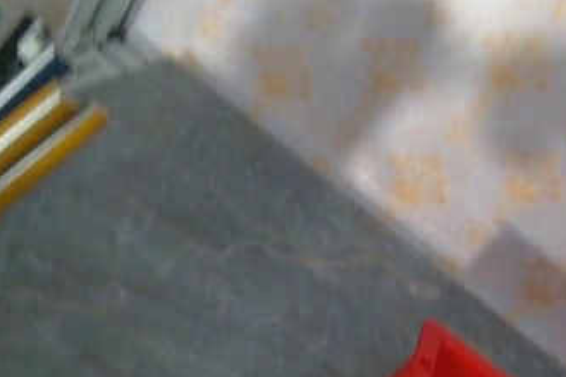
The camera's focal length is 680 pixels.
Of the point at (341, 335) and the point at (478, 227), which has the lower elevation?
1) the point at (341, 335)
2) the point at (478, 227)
1
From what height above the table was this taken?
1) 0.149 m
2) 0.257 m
2
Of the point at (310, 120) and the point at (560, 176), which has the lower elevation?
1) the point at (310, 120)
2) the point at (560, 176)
1
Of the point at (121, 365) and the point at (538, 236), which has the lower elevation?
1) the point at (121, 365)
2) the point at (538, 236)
1
